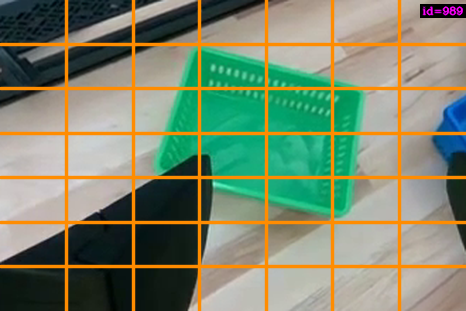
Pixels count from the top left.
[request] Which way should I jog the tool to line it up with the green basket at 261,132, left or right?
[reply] left
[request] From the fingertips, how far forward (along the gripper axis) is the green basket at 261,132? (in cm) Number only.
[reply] 29.9
